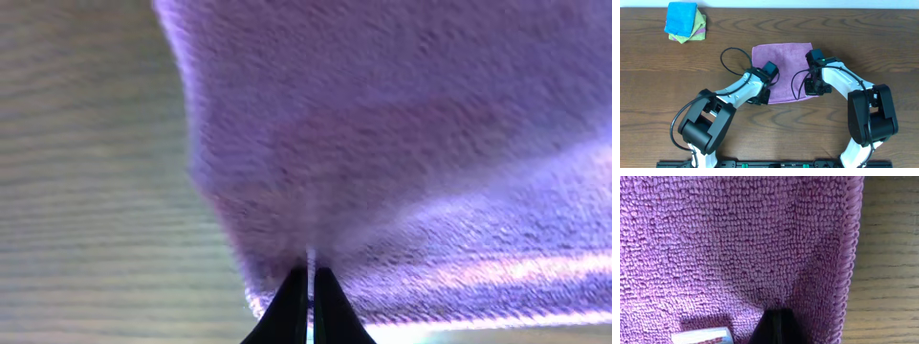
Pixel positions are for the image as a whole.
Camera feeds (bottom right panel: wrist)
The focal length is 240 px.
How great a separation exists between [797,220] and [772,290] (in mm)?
27

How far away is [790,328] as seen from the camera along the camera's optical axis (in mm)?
80

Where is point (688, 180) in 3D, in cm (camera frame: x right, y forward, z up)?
(-2.3, 6.5, 2.2)

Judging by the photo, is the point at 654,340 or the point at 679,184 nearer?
the point at 679,184

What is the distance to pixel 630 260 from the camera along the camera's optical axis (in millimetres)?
78

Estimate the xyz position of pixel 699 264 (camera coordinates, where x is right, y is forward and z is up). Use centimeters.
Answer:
(-2.3, 7.9, -0.1)

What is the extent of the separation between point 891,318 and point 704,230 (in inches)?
3.28

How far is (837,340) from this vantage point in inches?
3.57

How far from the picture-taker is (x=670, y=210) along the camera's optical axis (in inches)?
2.73

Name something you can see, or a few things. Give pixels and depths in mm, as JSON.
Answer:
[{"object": "small white tag", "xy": [704, 343], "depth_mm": 98}]

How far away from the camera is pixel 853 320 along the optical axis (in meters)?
0.100

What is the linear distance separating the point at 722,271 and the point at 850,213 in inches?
1.78

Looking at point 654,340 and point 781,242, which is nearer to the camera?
point 781,242

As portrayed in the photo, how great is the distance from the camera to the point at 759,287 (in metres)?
0.084

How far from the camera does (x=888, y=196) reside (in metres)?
0.071

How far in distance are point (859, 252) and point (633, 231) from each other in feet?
0.242

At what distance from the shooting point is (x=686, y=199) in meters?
0.068
